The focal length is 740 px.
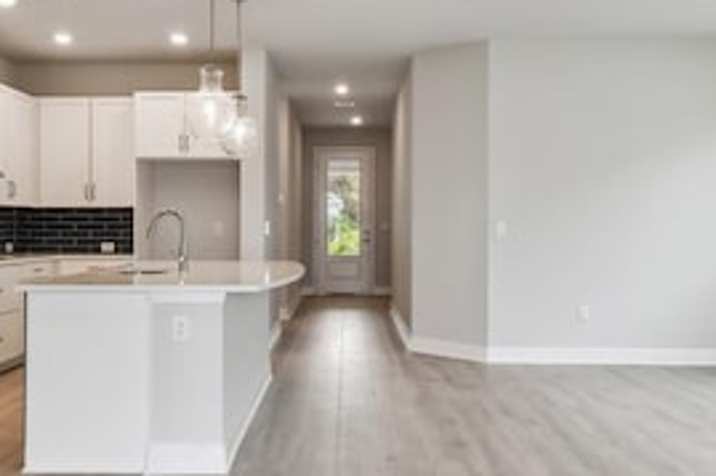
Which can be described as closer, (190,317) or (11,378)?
(190,317)

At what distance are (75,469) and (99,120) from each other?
12.7 ft

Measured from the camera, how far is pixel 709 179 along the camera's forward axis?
20.2 feet

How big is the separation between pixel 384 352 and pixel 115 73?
3695mm

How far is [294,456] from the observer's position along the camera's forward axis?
372 centimetres

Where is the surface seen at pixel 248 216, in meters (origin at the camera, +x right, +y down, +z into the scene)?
(-0.97, -0.19, 6.44)

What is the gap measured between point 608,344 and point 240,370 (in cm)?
351

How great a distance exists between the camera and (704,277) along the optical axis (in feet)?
20.3

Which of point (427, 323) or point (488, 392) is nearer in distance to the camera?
point (488, 392)

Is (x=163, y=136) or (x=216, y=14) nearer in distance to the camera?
(x=216, y=14)

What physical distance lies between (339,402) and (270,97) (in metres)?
3.22

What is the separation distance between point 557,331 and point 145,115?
13.1 ft

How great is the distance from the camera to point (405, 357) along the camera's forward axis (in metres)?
6.49

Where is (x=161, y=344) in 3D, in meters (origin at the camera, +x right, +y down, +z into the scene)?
(-0.92, 0.49, 3.41)

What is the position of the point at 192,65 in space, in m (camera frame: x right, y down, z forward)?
(-1.63, -1.70, 7.11)

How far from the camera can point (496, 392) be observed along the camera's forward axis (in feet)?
17.0

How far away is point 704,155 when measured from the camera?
6.16 metres

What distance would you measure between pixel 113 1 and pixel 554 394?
409 cm

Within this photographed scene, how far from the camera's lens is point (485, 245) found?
625cm

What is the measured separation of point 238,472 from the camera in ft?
11.4

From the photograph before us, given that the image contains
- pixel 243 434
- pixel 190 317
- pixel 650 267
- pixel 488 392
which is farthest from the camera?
pixel 650 267

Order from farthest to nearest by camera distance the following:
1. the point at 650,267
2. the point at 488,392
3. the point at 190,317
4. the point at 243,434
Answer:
the point at 650,267, the point at 488,392, the point at 243,434, the point at 190,317

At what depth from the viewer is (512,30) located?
235 inches
